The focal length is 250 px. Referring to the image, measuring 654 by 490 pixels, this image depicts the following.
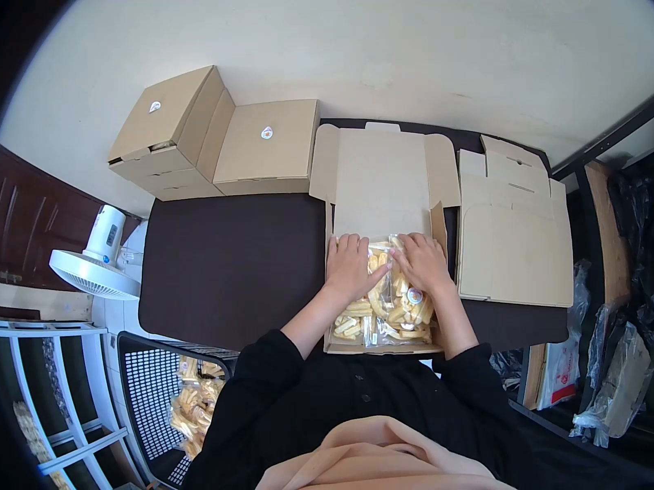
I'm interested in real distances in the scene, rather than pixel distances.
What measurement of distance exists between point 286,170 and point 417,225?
28.8 cm

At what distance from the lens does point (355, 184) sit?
54.2 centimetres

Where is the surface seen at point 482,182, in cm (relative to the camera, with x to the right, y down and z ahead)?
(34.4, -14.7, 47.6)

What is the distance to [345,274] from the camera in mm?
382

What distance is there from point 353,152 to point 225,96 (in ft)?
1.091

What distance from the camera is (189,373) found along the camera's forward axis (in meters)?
0.706

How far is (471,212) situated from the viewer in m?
0.461

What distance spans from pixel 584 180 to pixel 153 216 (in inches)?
49.26

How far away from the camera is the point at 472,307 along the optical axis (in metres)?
0.436

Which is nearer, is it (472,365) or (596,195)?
(472,365)

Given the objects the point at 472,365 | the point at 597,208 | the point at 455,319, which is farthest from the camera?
the point at 597,208

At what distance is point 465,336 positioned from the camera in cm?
32.1

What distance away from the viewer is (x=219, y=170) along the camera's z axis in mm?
491

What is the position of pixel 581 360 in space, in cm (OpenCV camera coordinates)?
(109.6, 50.4, 57.4)

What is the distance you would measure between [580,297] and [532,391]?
444mm

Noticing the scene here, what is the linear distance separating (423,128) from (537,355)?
3.023ft

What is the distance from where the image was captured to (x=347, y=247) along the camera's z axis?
0.426 m

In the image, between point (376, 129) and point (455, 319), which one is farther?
point (376, 129)

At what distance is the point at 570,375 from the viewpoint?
22.54 inches

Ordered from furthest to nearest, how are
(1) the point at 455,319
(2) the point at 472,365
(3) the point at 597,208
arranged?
(3) the point at 597,208 → (1) the point at 455,319 → (2) the point at 472,365

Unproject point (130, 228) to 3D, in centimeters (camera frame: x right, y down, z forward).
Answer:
(-155.0, -14.9, 151.5)

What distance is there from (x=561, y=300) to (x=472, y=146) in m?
0.446

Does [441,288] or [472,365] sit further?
[441,288]
